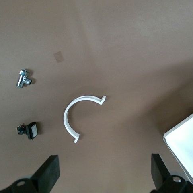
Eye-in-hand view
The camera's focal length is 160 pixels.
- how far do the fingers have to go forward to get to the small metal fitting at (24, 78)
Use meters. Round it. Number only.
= 0.33
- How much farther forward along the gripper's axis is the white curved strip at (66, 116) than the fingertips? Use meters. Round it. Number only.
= 0.36
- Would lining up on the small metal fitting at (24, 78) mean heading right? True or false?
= False.
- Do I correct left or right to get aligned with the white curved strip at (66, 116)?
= left
